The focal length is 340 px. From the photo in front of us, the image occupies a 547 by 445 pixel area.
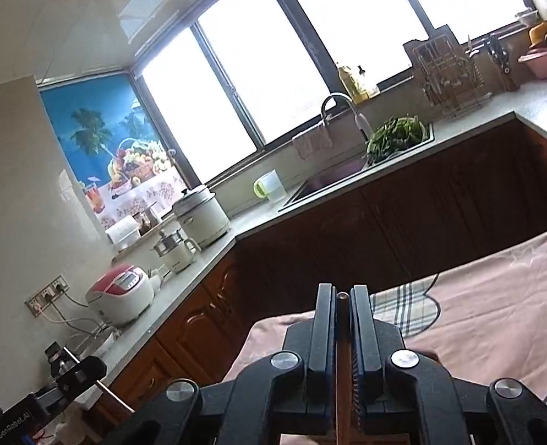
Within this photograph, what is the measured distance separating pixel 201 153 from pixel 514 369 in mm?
2507

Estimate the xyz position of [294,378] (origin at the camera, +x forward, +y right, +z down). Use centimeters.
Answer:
(7.8, 0.4, 3.9)

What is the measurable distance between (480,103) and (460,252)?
706 millimetres

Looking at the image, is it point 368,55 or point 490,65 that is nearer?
point 490,65

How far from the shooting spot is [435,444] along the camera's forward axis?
0.049 m

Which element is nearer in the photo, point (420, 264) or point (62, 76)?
point (420, 264)

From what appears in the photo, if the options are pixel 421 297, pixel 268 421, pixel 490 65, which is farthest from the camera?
pixel 490 65

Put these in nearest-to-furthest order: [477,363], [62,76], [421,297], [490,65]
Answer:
1. [477,363]
2. [421,297]
3. [490,65]
4. [62,76]

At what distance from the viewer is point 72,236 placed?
5.190 feet

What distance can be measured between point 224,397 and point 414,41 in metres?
1.744

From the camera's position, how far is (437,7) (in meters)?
1.468

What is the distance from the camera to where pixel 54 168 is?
1.593 m

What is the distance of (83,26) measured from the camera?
1514mm

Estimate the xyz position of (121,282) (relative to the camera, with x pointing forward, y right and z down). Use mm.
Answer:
(1358, -670, 261)

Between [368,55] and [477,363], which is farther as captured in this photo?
[368,55]

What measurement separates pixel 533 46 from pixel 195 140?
7.596 ft

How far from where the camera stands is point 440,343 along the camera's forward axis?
0.429 m

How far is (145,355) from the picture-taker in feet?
3.704

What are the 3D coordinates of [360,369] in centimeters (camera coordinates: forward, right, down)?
(7.5, 2.0, 3.6)

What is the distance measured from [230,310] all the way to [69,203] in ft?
3.471

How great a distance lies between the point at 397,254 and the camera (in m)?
1.430

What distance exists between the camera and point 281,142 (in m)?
2.189

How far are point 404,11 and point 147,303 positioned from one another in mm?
2032
